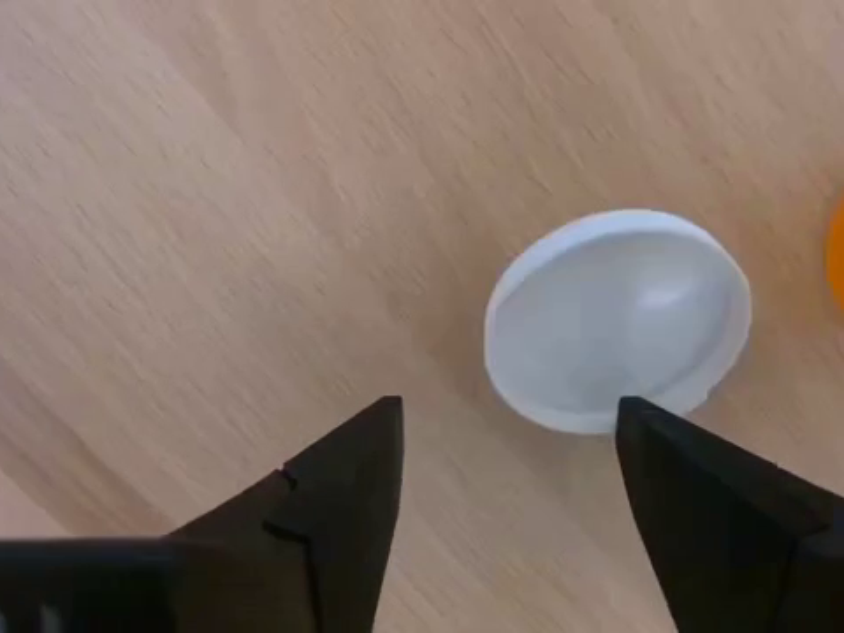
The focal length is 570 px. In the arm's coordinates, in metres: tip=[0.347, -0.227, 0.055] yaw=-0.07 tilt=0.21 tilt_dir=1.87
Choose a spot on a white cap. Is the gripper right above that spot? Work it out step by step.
White cap: at (618, 306)
Spot straight below the gripper: (516, 417)
Offset right in the image ≈ 0.016 m
Offset up in the image ≈ 0.022 m
Image right, in the arm's axes = (cos(yaw), sin(yaw)) = (cos(-0.07), sin(-0.07)) = (0.998, -0.070)
Image up, in the arm's axes = (-sin(yaw), cos(yaw)) = (0.070, 0.998)
Move = offset right × image right + offset up × image up = 0.016 × (0.998, -0.070) + 0.022 × (0.070, 0.998) = (0.018, 0.021) m
Goal = tip + move = (0.347, -0.227) + (0.018, 0.021) = (0.365, -0.206) m
Distance to move = √(0.018² + 0.021²) = 0.028 m
Lined up (within 0.02 m)? 0.028 ≥ 0.02, so no
